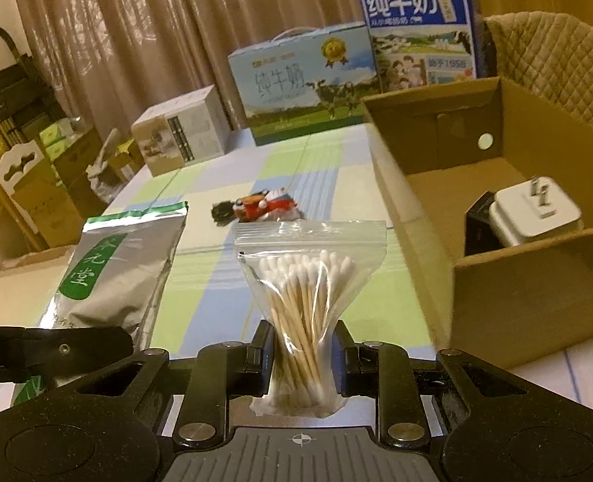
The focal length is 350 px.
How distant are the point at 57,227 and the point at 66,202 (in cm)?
14.6

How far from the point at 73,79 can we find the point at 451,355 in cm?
216.6

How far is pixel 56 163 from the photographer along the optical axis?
1.070 metres

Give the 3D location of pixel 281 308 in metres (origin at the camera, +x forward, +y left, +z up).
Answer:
(0.135, 0.006, -0.026)

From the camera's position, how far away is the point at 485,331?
20.1 cm

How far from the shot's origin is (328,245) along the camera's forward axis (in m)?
0.150

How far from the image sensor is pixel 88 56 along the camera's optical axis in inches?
57.41

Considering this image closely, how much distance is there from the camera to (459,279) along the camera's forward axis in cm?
17.6

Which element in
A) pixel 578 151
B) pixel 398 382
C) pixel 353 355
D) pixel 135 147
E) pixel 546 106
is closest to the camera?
pixel 398 382

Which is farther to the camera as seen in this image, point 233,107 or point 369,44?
point 233,107

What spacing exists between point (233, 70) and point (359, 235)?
58.7 cm

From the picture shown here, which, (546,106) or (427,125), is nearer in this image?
(546,106)

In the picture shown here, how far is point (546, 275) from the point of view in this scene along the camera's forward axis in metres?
0.173

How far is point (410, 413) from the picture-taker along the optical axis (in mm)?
61

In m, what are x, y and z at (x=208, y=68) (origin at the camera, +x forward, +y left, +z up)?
(1.464, 0.402, 0.787)

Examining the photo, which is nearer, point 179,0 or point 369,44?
point 369,44

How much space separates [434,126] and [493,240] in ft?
0.806

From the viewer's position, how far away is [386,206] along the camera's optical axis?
437mm

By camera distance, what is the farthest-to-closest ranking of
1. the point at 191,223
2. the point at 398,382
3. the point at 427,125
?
the point at 191,223, the point at 427,125, the point at 398,382

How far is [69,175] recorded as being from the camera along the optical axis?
1137 millimetres

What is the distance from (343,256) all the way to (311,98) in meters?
0.580

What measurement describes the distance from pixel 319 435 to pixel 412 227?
0.231m

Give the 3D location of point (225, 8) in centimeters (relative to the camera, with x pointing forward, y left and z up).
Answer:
(133.6, 31.9, 104.2)
